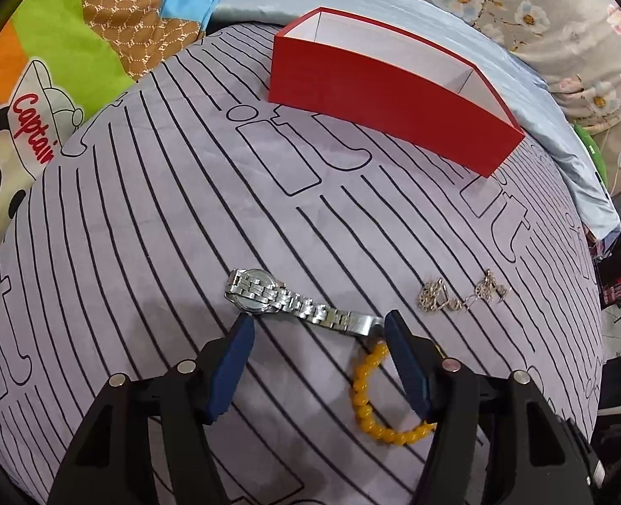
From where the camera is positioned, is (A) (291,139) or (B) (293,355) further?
(A) (291,139)

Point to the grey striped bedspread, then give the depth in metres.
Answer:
(150, 227), 0.133 metres

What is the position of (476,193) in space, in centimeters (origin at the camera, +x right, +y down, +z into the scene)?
(14.9, -5.3, 19.3)

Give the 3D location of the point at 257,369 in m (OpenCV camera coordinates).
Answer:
(-0.026, 0.057, 0.115)

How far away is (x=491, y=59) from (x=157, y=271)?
93.1 centimetres

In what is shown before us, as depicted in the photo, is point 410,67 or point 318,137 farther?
point 410,67

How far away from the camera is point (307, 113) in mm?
196

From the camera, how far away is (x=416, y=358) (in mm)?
78

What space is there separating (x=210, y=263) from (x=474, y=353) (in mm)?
173

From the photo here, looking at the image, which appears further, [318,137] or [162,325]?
[318,137]

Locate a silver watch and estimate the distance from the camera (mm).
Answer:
(292, 300), 129 mm

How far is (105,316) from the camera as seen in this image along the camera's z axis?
10.8 centimetres

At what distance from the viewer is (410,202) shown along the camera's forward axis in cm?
17.4

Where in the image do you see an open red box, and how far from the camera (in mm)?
(384, 89), 162 mm

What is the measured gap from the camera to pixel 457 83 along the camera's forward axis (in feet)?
0.867

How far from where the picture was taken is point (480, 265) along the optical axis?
163 mm

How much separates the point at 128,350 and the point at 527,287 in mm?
293

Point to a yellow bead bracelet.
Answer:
(370, 394)

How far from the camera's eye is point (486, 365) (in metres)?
0.132

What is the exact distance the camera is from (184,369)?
72 millimetres

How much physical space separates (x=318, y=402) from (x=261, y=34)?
0.426m
